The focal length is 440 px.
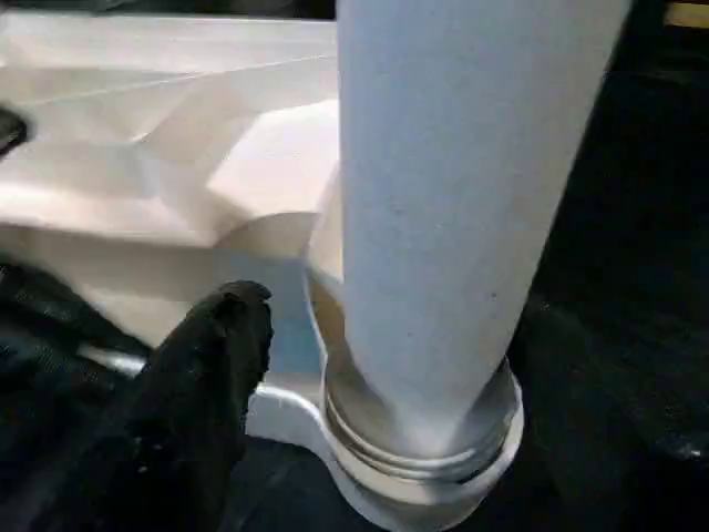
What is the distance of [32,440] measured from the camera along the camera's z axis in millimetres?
171

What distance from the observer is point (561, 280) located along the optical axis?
0.230 m

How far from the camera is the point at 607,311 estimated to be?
214mm

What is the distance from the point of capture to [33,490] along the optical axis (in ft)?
0.513

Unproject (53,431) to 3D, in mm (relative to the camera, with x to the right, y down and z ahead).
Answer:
(-120, 64, 173)

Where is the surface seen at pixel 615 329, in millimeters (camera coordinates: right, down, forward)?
(122, 28, 206)

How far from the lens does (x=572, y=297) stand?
0.221m

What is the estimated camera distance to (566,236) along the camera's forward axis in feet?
0.843

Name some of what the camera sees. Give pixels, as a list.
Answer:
- corner socket (421, 442)

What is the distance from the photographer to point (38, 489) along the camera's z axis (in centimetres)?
15.7

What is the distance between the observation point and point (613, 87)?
16.51 inches
